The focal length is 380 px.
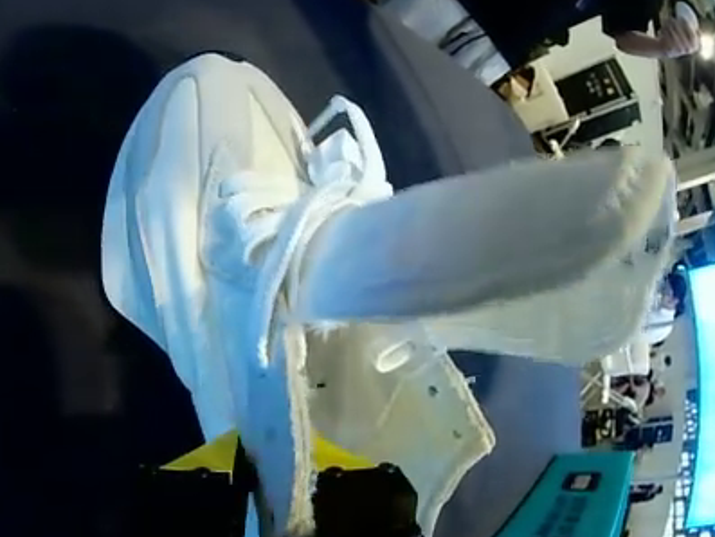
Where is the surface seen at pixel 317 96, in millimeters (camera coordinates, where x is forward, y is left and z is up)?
(268, 25, 130)

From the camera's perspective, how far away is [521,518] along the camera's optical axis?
35.9cm

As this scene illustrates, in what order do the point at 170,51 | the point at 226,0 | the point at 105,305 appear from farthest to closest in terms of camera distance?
the point at 226,0 → the point at 170,51 → the point at 105,305

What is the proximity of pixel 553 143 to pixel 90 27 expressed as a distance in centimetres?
424.3

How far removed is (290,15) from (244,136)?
0.780 ft

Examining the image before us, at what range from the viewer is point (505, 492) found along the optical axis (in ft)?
1.189

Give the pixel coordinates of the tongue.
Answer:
(472,267)

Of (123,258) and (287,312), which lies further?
(123,258)

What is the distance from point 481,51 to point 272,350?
979 mm

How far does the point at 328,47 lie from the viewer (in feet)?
0.978

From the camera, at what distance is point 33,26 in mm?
121

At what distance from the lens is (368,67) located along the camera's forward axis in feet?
1.096

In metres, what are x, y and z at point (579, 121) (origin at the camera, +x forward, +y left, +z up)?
(3.635, -2.652, 1.656)

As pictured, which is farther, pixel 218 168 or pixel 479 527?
pixel 479 527

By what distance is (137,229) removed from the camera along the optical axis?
0.114m

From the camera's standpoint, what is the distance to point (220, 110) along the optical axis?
0.386 feet

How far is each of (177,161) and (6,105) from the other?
113 millimetres

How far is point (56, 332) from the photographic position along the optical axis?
4.58 inches
